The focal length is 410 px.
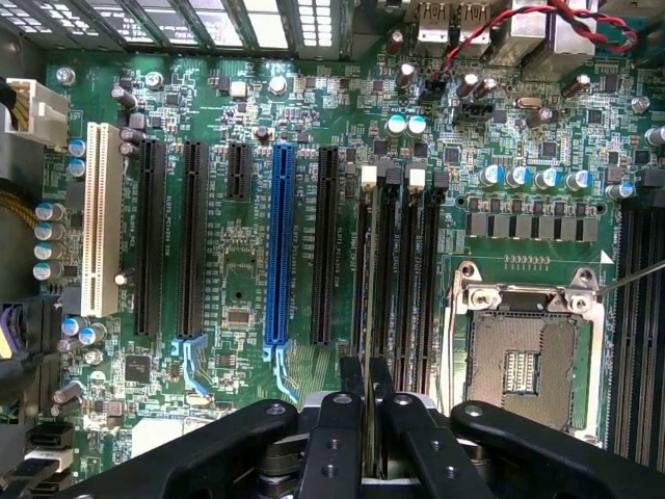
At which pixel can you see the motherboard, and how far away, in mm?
(239, 301), 195 mm

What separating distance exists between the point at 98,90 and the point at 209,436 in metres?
0.176

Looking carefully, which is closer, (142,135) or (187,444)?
(187,444)

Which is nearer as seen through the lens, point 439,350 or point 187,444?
point 187,444

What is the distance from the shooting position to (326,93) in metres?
0.193

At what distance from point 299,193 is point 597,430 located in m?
0.182

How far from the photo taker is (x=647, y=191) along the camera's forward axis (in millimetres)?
190

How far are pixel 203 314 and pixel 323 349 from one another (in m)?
0.060

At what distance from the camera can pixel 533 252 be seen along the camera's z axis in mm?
193

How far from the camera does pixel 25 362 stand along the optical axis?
144mm

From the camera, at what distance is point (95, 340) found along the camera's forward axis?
0.189 meters

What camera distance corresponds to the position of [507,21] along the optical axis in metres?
0.166

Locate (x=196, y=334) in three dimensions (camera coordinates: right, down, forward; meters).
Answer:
(-0.063, 0.037, 0.190)

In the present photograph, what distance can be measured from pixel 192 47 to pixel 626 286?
22.9cm

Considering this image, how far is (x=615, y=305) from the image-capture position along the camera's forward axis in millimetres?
194

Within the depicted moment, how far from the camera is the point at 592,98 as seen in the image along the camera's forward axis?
0.630ft

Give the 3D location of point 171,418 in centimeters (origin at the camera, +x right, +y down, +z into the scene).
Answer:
(-7.7, 7.9, 19.6)

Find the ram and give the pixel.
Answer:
[366,421]
